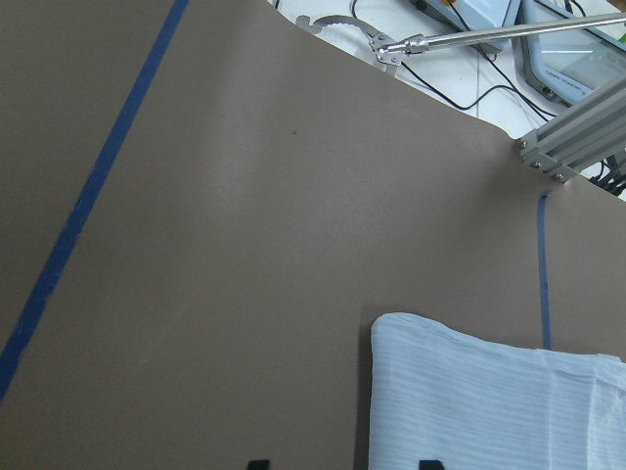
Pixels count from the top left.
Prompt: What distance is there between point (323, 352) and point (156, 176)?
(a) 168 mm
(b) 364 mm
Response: (a) 168 mm

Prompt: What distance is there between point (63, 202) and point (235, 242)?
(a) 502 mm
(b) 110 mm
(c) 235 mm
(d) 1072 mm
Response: (b) 110 mm

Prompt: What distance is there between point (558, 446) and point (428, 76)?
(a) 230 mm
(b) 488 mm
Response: (b) 488 mm

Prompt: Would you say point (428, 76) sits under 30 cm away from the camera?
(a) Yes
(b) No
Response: (b) No

